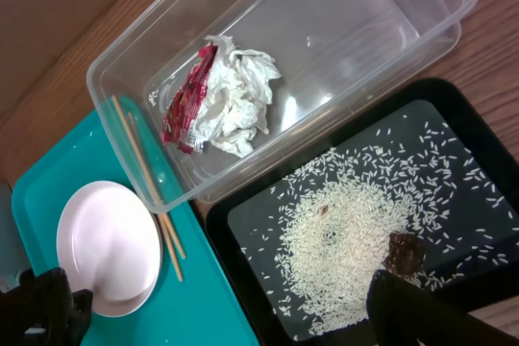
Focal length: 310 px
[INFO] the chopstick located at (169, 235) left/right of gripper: left
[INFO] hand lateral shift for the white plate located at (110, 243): 156 mm left
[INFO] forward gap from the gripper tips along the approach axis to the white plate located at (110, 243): 292 mm
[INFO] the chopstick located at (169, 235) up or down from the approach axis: down
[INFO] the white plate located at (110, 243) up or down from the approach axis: down
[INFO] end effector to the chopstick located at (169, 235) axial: 265 mm
